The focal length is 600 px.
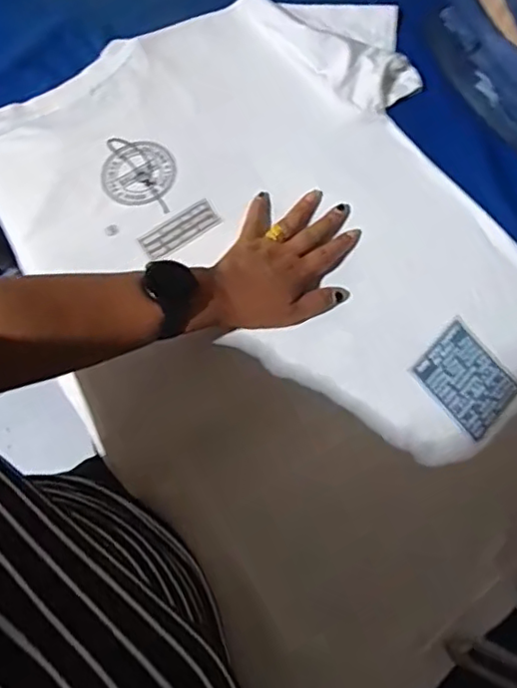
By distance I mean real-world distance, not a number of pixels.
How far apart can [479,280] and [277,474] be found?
256mm

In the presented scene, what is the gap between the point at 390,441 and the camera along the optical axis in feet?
1.712

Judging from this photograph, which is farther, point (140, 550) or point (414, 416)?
point (414, 416)

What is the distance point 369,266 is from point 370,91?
0.629 feet

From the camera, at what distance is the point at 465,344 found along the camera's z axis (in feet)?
1.783

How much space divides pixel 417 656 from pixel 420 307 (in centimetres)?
27.4

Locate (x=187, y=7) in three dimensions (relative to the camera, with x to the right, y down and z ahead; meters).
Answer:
(-0.082, -0.386, 0.633)

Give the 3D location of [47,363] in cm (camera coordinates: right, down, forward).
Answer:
(-14.9, 1.0, 44.1)

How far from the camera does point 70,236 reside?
1.860ft

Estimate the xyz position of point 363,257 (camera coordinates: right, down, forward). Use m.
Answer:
(0.103, -0.085, 0.569)

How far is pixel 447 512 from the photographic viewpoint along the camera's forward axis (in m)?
0.511

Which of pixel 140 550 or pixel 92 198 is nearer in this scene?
pixel 140 550

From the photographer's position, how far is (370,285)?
1.843ft

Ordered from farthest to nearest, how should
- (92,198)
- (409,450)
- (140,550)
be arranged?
(92,198), (409,450), (140,550)

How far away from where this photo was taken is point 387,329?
550 mm

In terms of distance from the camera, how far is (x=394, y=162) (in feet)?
1.936

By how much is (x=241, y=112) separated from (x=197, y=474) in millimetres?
353

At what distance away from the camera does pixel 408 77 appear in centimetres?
59.8

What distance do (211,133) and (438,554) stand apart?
0.435 m

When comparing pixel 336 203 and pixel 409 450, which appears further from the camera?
pixel 336 203

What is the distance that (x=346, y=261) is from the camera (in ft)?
1.861

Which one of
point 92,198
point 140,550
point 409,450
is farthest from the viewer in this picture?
point 92,198

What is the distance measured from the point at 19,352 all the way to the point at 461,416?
359 millimetres
